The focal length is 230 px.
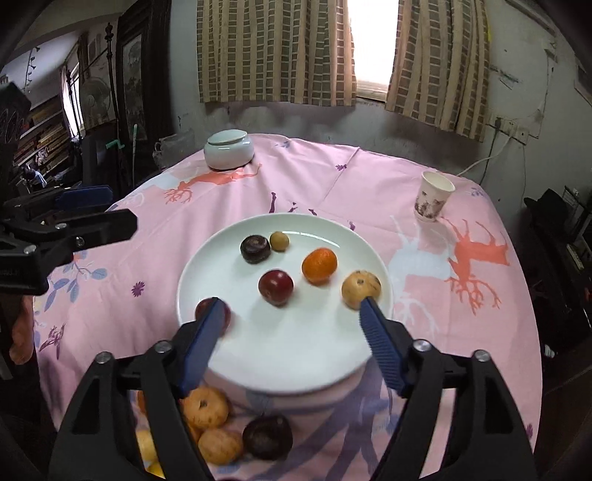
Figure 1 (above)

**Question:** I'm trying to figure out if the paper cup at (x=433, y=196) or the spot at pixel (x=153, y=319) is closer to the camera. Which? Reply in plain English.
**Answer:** It's the spot at pixel (x=153, y=319).

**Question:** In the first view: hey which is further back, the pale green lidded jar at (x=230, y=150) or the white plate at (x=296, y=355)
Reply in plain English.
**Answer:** The pale green lidded jar is the more distant one.

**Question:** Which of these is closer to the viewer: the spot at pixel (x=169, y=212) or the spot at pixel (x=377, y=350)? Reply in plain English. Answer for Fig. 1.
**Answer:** The spot at pixel (x=377, y=350) is the nearer one.

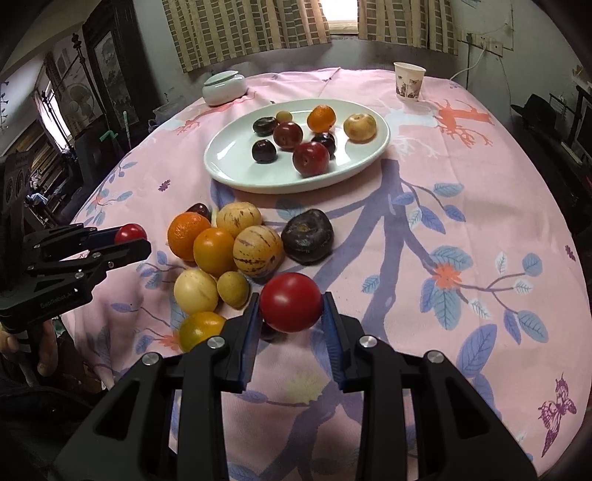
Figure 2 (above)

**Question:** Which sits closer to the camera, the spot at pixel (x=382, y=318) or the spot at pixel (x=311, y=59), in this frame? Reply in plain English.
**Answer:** The spot at pixel (x=382, y=318), I think.

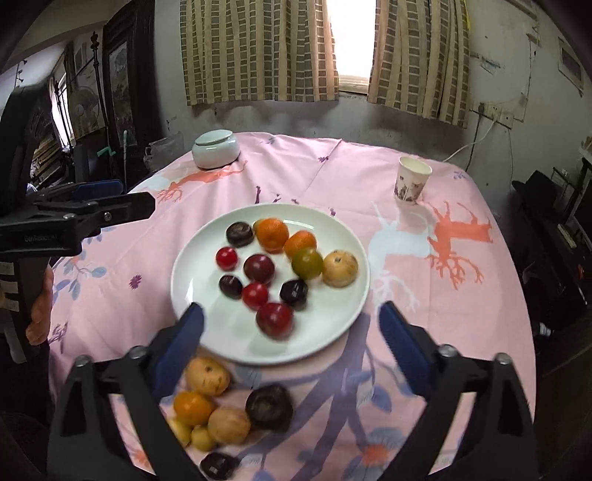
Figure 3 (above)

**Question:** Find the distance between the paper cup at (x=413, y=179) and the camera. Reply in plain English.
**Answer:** 376 millimetres or so.

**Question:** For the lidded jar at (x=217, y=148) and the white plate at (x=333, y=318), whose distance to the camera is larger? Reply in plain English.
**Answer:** The lidded jar, by depth.

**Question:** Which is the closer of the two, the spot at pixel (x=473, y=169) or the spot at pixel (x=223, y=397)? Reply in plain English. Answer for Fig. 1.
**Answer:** The spot at pixel (x=223, y=397) is closer.

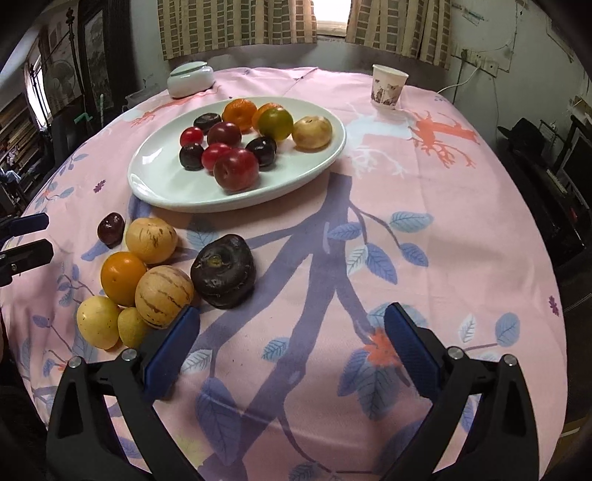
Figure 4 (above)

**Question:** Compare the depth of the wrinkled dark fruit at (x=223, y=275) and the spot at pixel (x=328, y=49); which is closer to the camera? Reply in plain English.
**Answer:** I'd say the wrinkled dark fruit at (x=223, y=275).

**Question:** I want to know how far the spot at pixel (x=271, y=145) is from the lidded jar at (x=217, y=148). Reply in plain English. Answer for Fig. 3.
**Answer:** It's about 192 millimetres.

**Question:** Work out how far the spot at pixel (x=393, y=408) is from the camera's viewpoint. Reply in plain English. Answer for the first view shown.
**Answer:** Around 164 millimetres.

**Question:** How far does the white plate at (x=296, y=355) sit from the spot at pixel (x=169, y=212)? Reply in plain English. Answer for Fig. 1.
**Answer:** Roughly 371 millimetres in a straight line.

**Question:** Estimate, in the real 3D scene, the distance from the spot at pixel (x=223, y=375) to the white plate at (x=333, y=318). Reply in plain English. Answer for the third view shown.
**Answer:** Approximately 134 millimetres.

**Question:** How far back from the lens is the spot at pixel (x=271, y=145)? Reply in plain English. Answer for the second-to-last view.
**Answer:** Close to 665 millimetres.

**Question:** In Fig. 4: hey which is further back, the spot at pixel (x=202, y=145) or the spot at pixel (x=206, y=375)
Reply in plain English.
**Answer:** That would be the spot at pixel (x=202, y=145).

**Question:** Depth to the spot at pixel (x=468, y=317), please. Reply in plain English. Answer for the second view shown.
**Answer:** 128 millimetres.

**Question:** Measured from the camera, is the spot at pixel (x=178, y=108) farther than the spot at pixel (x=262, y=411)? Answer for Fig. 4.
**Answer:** yes

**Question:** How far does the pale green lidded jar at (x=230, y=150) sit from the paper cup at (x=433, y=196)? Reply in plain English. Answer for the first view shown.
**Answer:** roughly 472 millimetres

